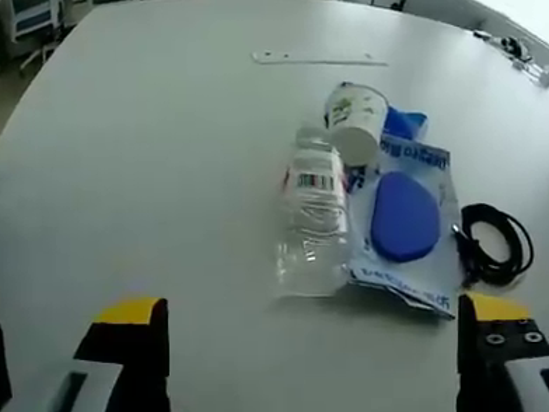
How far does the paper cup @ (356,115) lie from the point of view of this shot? Close to 11.2 inches.
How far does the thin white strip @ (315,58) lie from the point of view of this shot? Close to 20.1 inches.
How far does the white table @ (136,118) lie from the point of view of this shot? Close to 13.4 inches.
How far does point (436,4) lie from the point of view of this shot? Close to 84.0 inches.
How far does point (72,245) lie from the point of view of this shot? Close to 8.8 inches.
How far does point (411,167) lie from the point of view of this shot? Close to 12.3 inches.
